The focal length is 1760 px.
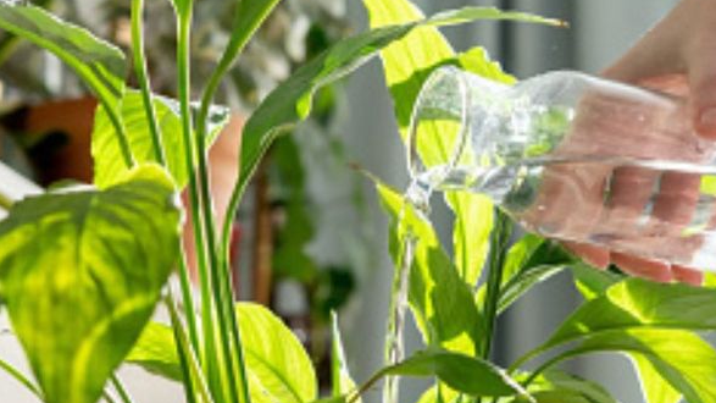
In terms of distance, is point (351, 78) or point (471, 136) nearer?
point (471, 136)

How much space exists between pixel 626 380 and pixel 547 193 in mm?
1477

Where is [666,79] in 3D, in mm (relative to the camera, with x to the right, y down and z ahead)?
(195, -77, 1103)

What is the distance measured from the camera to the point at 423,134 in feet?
3.18

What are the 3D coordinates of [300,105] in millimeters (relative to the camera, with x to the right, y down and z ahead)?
(-28, -47, 872)

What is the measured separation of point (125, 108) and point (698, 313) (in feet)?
1.11

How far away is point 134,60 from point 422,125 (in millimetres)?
167

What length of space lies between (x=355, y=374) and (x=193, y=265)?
1.36 ft

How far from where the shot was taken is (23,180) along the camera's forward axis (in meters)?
1.58

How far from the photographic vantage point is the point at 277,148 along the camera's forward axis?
244 cm

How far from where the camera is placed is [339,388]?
96cm

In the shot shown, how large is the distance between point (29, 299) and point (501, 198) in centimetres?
46

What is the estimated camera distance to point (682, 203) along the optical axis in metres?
1.04

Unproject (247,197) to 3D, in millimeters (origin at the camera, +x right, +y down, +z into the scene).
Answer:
(-163, -6, 2613)

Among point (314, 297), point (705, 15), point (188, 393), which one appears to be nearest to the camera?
point (188, 393)

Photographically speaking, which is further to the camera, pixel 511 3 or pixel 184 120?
pixel 511 3

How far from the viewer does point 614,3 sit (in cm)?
253

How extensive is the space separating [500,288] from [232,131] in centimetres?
103

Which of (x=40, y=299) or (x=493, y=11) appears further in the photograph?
(x=493, y=11)

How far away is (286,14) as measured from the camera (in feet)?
7.37

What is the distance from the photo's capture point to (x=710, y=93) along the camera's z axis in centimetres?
98

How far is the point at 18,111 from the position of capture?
202cm

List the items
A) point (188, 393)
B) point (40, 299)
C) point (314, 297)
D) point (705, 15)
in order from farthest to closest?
point (314, 297) > point (705, 15) > point (188, 393) > point (40, 299)
